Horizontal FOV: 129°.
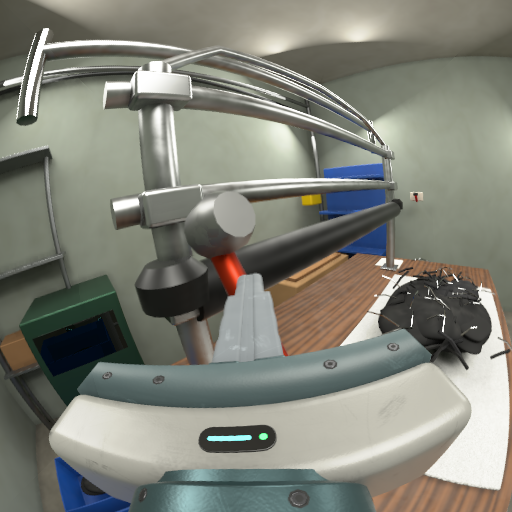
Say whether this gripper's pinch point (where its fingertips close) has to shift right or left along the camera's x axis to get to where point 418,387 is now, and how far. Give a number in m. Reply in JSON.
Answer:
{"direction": "right", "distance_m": 0.050}

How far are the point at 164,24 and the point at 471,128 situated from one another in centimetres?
271.0

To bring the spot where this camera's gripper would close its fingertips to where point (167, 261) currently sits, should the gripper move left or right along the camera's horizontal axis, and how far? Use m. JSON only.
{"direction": "left", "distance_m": 0.120}

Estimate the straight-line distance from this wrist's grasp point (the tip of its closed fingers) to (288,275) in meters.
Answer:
0.238

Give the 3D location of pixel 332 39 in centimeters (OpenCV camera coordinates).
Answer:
(66.0, -186.8, 123.6)

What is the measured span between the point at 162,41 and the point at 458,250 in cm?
323.7

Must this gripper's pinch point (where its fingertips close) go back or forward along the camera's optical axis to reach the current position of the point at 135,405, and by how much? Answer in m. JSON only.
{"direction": "back", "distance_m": 0.153}

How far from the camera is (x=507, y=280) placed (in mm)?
1238

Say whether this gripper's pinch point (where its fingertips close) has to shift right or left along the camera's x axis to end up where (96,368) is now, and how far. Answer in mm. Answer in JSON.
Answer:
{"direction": "left", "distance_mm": 62}

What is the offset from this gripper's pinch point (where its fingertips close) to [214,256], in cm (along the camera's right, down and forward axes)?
(-3.6, -2.8, 1.1)

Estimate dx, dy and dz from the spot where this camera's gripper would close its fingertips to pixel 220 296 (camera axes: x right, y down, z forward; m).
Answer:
(-0.046, 0.030, 0.113)

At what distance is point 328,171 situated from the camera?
230.7 centimetres

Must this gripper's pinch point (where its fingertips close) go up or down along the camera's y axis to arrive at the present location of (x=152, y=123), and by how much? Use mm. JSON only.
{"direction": "up", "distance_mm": 211}

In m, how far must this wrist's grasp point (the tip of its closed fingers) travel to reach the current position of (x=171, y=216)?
0.148

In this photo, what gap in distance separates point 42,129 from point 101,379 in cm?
166.5

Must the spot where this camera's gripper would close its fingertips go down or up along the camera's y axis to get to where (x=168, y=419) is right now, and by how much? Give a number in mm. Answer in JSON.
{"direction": "down", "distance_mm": 17}

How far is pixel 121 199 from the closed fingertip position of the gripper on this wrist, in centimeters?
20.4

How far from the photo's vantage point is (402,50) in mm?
1177

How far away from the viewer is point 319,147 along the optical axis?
2.526 meters

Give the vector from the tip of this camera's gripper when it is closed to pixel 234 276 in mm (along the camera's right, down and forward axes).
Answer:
(-16, -9, 7)
